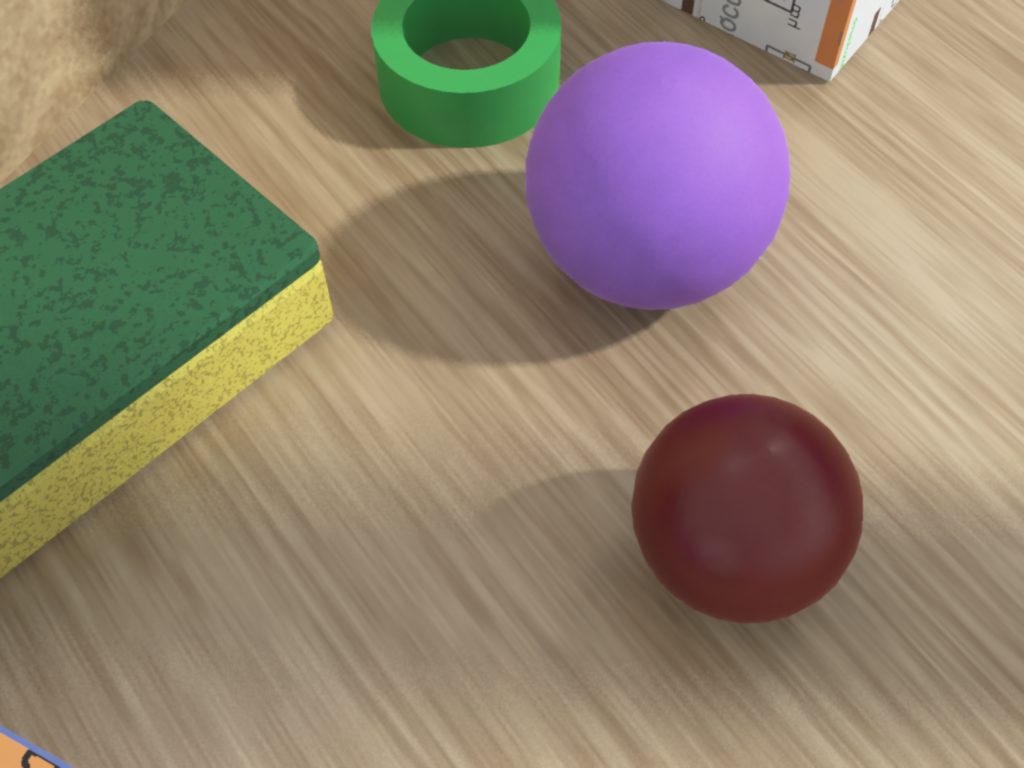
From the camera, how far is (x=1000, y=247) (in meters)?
0.29

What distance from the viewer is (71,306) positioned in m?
0.25

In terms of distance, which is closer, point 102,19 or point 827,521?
point 827,521

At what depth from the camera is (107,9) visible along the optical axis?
0.31 metres

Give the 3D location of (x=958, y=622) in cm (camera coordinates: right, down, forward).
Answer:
(8.8, 4.7, 24.0)

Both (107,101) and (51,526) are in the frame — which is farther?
(107,101)

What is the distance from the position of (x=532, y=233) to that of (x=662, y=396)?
0.177 ft

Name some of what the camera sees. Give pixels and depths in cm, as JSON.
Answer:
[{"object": "ball", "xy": [657, 175], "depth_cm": 23.6}]

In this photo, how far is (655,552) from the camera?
8.70 inches

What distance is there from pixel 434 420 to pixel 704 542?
0.08 m

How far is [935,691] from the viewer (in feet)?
0.76

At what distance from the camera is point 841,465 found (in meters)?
0.22

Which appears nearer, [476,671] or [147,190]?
[476,671]

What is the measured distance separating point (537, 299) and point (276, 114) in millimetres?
89

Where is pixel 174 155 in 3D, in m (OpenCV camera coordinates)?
(-0.074, -0.050, 0.269)

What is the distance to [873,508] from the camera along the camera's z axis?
0.25m

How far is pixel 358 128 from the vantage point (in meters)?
0.31

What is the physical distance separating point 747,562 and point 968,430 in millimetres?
81
